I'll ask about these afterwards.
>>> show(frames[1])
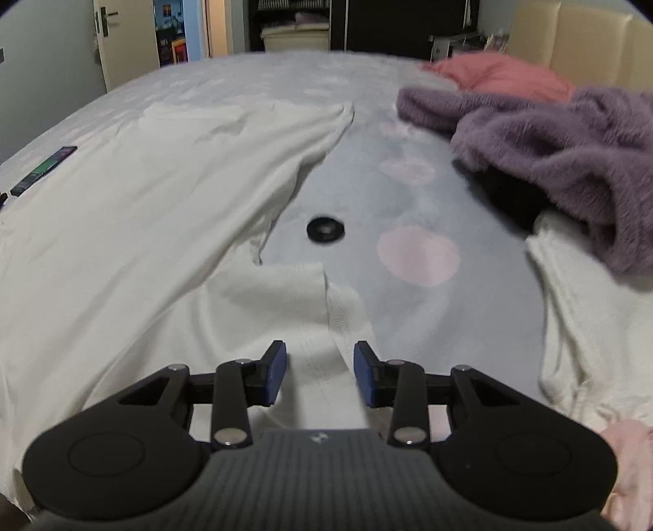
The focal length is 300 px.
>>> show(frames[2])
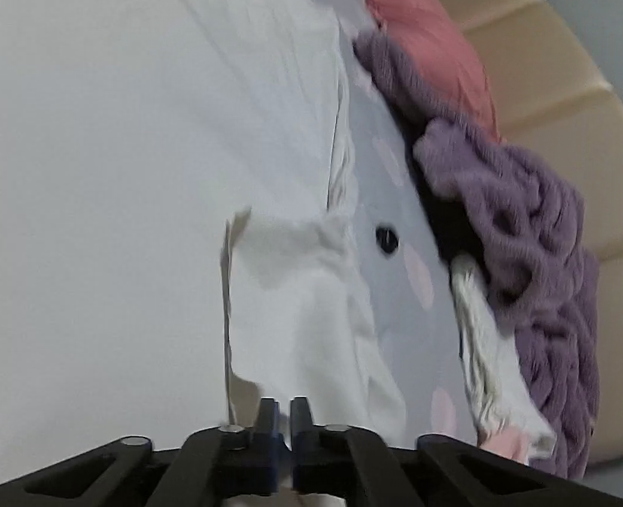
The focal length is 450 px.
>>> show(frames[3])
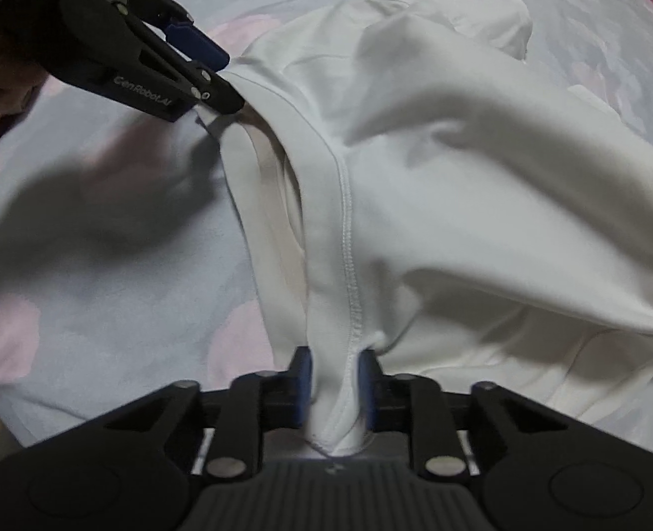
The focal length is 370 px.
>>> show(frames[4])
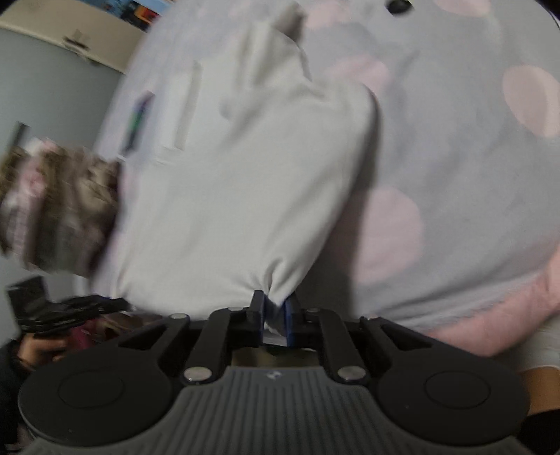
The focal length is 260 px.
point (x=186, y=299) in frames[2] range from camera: 18.0 centimeters
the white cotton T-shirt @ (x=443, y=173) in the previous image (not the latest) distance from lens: 13.5 centimeters
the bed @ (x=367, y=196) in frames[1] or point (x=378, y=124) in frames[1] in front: the bed @ (x=367, y=196) in frames[1]
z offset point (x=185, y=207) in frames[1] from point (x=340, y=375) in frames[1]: 10.4 centimeters
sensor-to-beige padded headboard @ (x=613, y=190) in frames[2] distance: 96.9 centimeters
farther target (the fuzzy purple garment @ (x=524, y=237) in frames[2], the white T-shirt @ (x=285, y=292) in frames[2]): the fuzzy purple garment
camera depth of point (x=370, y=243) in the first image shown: 24.8 centimeters
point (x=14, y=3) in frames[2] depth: 14.4 centimeters
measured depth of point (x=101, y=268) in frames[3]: 18.4 centimeters
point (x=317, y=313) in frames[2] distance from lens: 22.3 centimeters
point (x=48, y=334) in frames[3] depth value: 16.7 centimeters
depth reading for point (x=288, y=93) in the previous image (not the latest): 17.6 centimeters
